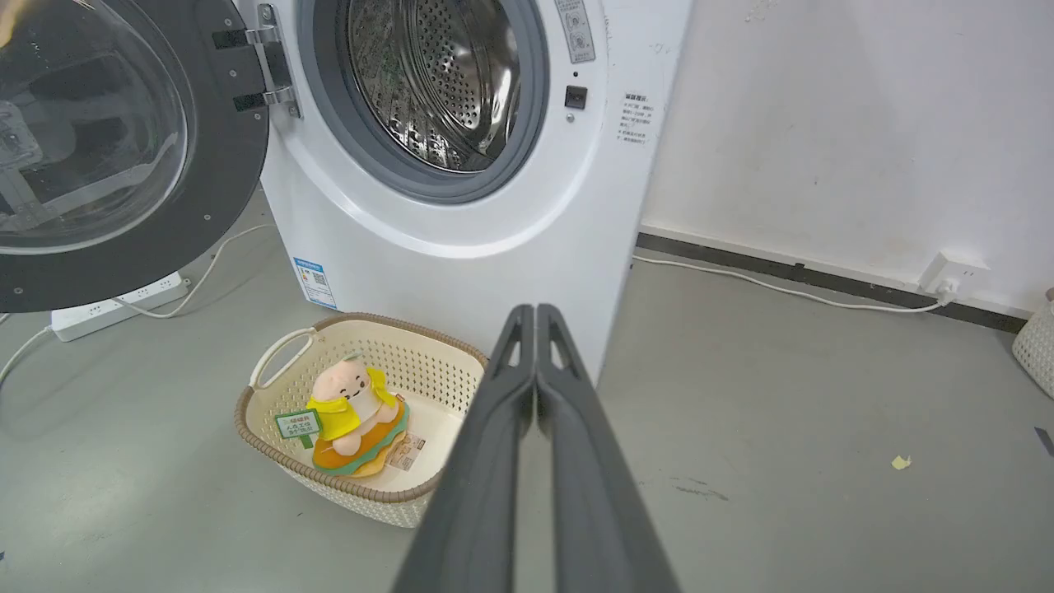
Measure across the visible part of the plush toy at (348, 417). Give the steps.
Physical size: about 13.9 cm
Opposite edges: (312, 393), (393, 448)
Size in the image = sqrt((393 - 312)^2 + (448 - 393)^2) = 98 px
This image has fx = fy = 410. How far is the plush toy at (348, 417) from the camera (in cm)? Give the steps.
Depth = focal length * physical size / size in the image = 410 * 13.9 / 98 = 58.2 cm
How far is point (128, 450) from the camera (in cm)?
59.8
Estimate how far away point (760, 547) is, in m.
0.538
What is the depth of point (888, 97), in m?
0.732
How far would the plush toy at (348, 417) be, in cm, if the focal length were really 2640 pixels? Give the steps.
Depth = focal length * physical size / size in the image = 2640 * 13.9 / 98 = 374.4 cm
